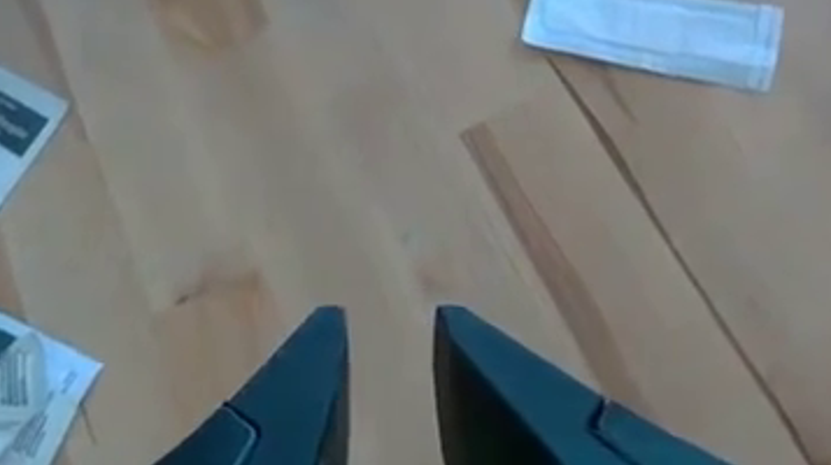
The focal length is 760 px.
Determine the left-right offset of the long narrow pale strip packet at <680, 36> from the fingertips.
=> 11.9 centimetres right
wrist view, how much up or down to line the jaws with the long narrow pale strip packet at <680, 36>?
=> 2.0 centimetres up
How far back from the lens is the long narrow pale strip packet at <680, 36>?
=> about 28.2 centimetres
